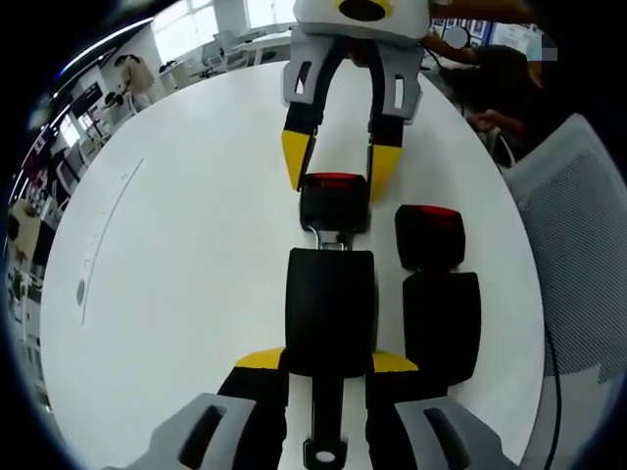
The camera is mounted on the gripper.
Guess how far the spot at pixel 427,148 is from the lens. Roughly 20.7 cm
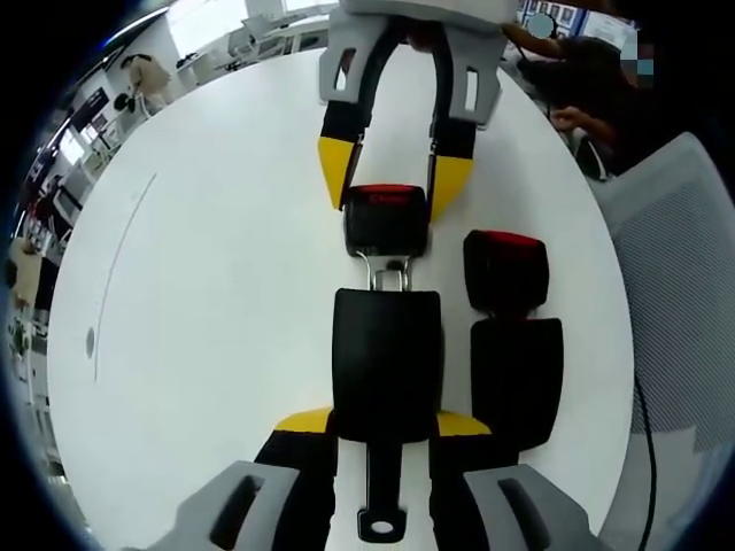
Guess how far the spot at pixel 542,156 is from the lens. Roughly 19.1 cm
